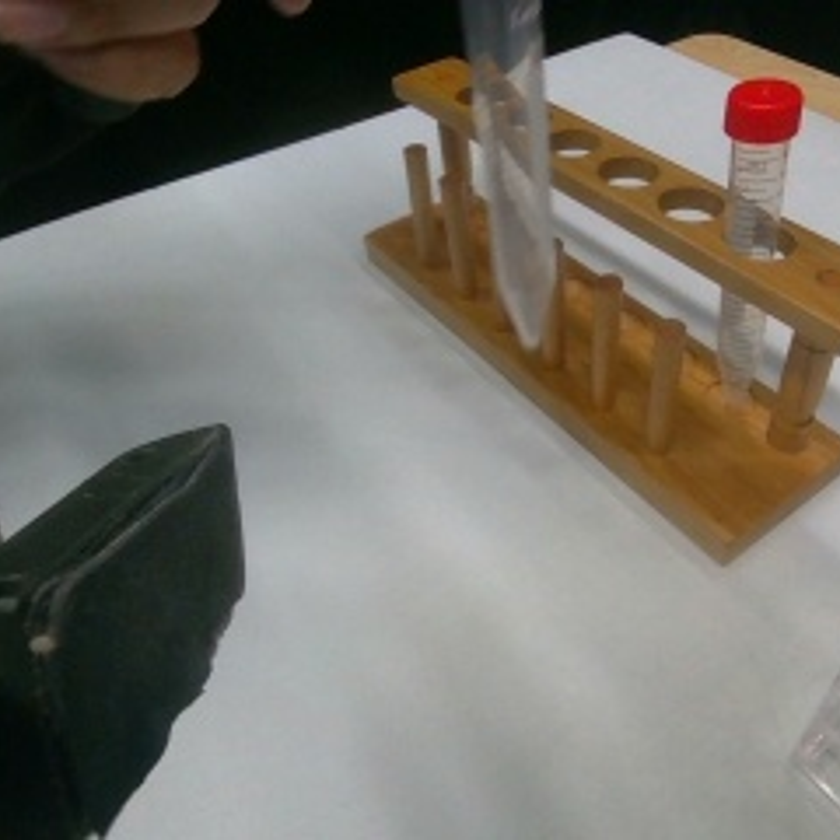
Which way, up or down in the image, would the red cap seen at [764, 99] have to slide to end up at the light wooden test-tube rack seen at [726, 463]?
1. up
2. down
2
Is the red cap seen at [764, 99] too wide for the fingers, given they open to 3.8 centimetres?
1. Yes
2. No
2
